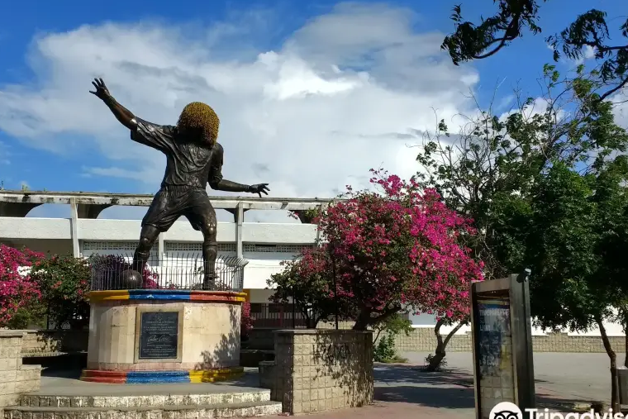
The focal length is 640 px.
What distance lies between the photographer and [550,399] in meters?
13.3

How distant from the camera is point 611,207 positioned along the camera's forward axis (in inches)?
448

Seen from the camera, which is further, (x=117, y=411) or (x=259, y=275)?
(x=259, y=275)

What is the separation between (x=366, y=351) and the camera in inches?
456

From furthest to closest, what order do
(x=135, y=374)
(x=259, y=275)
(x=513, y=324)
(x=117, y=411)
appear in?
1. (x=259, y=275)
2. (x=135, y=374)
3. (x=117, y=411)
4. (x=513, y=324)

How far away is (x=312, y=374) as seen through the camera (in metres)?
10.4

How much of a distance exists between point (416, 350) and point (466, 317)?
701 inches

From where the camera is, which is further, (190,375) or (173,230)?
(173,230)

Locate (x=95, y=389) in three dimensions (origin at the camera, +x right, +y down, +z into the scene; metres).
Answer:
(-3.60, 2.96, 10.51)

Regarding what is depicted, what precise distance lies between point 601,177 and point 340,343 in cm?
632

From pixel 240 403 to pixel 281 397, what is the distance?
666mm

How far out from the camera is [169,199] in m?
13.0

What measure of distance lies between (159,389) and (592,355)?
22811mm

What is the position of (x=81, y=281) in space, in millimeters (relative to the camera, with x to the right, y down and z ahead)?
(-6563, 2028, 17992)

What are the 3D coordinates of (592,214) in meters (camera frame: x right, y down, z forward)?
(4.73, 0.08, 10.99)

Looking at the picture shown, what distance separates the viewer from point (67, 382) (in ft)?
38.6

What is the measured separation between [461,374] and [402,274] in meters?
8.96

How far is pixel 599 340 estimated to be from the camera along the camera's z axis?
29.5 meters

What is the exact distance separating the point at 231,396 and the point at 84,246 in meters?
24.4

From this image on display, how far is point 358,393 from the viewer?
1125 cm

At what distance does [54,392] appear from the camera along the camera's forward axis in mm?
10315

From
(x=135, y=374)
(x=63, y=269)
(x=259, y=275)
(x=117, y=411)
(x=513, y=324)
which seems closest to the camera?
(x=513, y=324)
